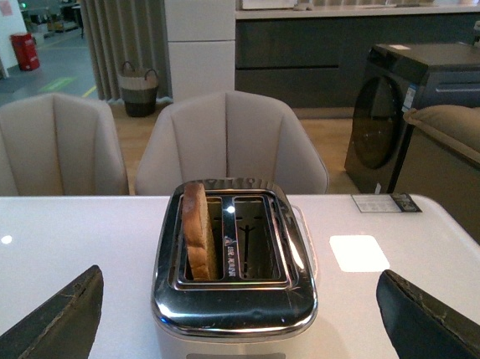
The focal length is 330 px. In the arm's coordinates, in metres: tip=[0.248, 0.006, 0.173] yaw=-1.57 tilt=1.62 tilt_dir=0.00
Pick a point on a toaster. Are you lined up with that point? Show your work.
Toaster: at (233, 294)
Where the gripper would land if lowered vertically: below the image
Offset right in the image ≈ 0.006 m
Offset up in the image ≈ 0.143 m
Image right, in the arm's axes = (cos(yaw), sin(yaw)) = (cos(-1.57), sin(-1.57)) = (0.001, -1.000)
Image up, in the arm's axes = (-sin(yaw), cos(yaw)) = (1.000, 0.001)
Move = offset right × image right + offset up × image up = 0.006 × (0.001, -1.000) + 0.143 × (1.000, 0.001) = (0.143, -0.006) m
New position = tip + move = (0.248, 0.006) + (0.143, -0.006) = (0.391, 0.000) m
Distance to move = √(0.143² + (-0.006)²) = 0.143 m
Lined up (within 0.02 m)? 0.143 ≥ 0.02, so no
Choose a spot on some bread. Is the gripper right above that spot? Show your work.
Bread: at (198, 230)
Where the gripper would land if lowered vertically: below the image
Offset right in the image ≈ -0.025 m
Offset up in the image ≈ 0.197 m
Image right, in the arm's axes = (cos(yaw), sin(yaw)) = (cos(-1.57), sin(-1.57)) = (0.001, -1.000)
Image up, in the arm's axes = (-sin(yaw), cos(yaw)) = (1.000, 0.001)
Move = offset right × image right + offset up × image up = -0.025 × (0.001, -1.000) + 0.197 × (1.000, 0.001) = (0.197, 0.025) m
New position = tip + move = (0.248, 0.006) + (0.197, 0.025) = (0.445, 0.031) m
Distance to move = √(0.197² + 0.025²) = 0.199 m
Lined up (within 0.02 m)? 0.199 ≥ 0.02, so no
